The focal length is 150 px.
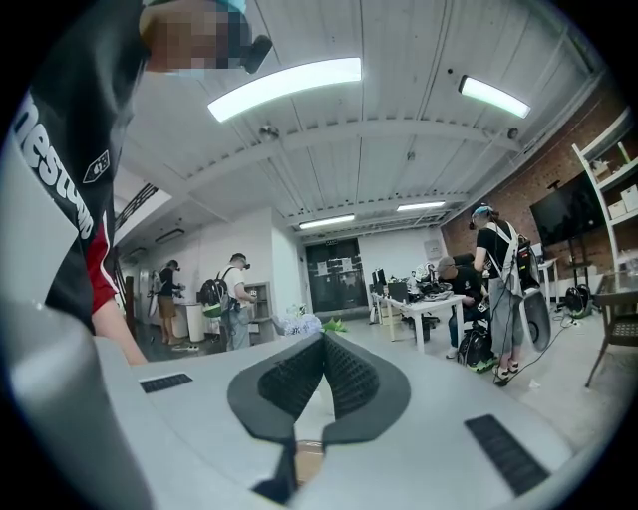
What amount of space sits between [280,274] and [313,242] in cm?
209.5

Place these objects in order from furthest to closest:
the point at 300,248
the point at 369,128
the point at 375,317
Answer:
the point at 300,248, the point at 375,317, the point at 369,128

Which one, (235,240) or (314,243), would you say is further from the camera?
(314,243)

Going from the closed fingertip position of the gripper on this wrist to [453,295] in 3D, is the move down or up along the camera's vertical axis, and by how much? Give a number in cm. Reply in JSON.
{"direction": "down", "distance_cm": 34.8}

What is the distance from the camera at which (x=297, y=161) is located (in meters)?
2.08

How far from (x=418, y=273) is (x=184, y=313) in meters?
5.32

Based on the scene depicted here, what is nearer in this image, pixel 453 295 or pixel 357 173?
pixel 453 295

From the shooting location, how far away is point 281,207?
3.28 meters

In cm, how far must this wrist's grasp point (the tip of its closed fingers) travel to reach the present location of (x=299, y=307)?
306.1

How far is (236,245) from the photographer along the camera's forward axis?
3.00 meters

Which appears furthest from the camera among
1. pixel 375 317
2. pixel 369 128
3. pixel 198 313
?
pixel 375 317

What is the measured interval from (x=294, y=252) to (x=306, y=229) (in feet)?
2.60

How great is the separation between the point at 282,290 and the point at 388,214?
3543 millimetres

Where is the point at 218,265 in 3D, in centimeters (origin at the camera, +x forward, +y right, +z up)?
(298.3, -226.9, -16.6)

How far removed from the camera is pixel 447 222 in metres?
4.17

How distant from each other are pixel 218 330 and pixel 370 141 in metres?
4.35

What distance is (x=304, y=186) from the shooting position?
269.3cm

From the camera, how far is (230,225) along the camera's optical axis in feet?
10.26

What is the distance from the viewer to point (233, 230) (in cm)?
308.3

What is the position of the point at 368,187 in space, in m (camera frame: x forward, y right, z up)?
(2.905, 0.975, 1.460)

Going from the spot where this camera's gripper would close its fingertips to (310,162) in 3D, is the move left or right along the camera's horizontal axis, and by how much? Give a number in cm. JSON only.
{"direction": "left", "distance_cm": 16.2}

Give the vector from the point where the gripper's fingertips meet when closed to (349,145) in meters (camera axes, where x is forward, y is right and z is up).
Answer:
(1.777, 0.413, 1.679)

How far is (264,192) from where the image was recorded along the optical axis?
2.67 metres

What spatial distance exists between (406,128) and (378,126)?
1.228ft

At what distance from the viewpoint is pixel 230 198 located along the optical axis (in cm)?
261.2

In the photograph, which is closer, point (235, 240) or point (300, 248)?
point (235, 240)

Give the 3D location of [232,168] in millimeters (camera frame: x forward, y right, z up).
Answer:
(1736, -1219, 1230)
